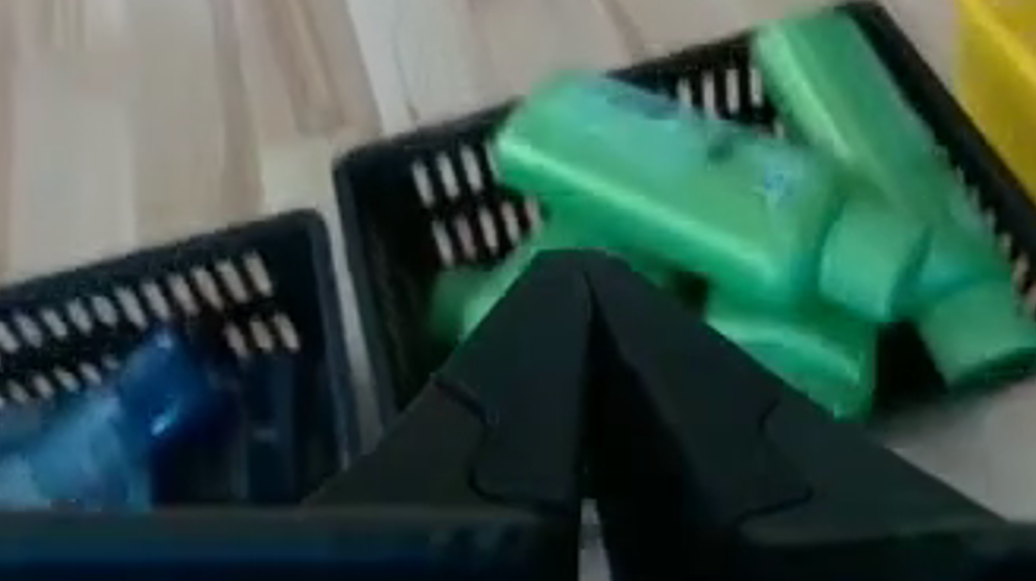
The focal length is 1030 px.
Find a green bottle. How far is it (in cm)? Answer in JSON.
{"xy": [728, 200], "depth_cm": 22.3}
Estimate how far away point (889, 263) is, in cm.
21.0
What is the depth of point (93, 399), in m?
0.248
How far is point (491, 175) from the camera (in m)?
0.291
